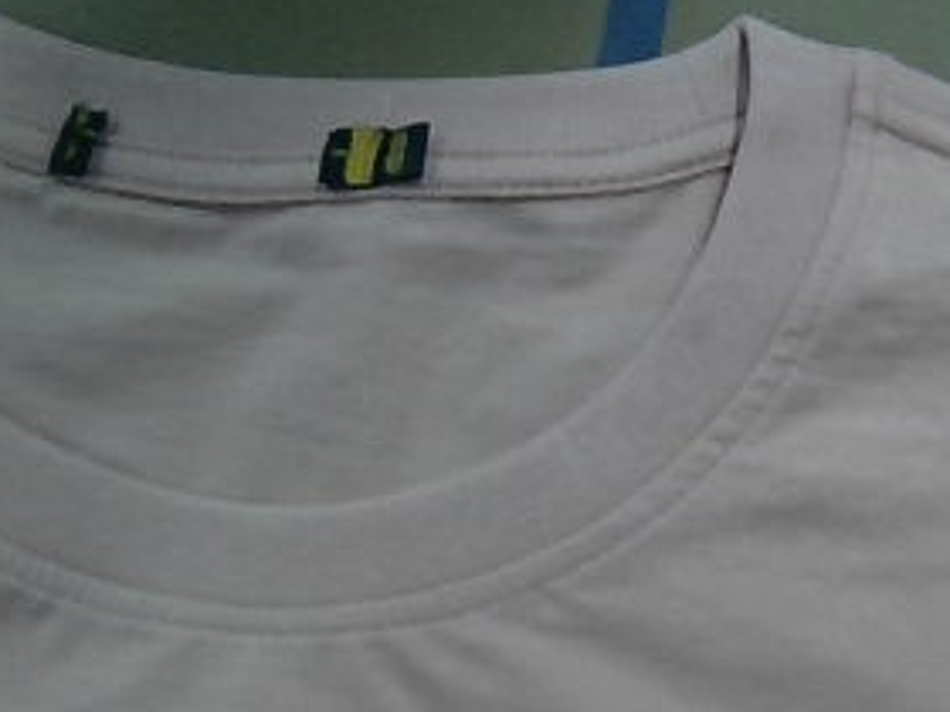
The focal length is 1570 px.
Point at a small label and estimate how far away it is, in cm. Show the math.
Location: (361, 157)
Edges: (322, 159), (424, 154)
Apparent span = sqrt((424 - 322)**2 + (159 - 154)**2) = 102 px
Actual span ~ 1.6 cm
Distance from the camera = focal length * actual span / apparent span = 1570 * 1.6 / 102 = 24.6 cm
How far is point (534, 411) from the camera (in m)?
0.238
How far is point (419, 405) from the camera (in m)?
0.239
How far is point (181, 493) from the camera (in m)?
0.237
